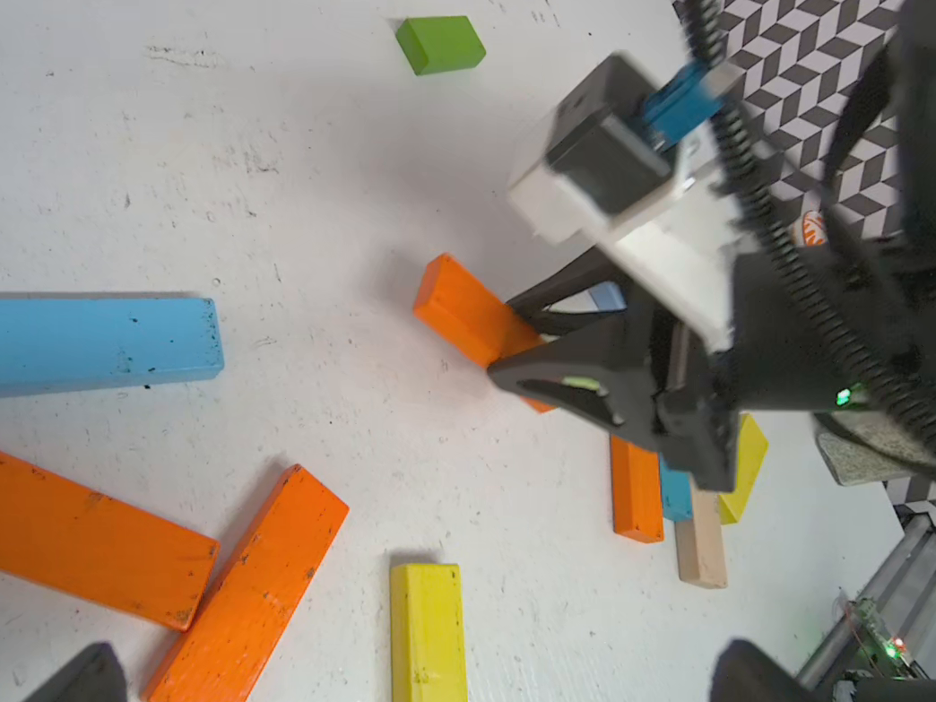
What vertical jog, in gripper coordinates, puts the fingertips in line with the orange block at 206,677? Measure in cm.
down 10.6 cm

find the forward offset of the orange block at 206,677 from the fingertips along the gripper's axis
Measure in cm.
6.8 cm

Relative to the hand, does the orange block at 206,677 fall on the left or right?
left

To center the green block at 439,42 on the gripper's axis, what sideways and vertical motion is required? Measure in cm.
right 3.2 cm / up 5.9 cm

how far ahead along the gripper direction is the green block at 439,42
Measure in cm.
36.9 cm

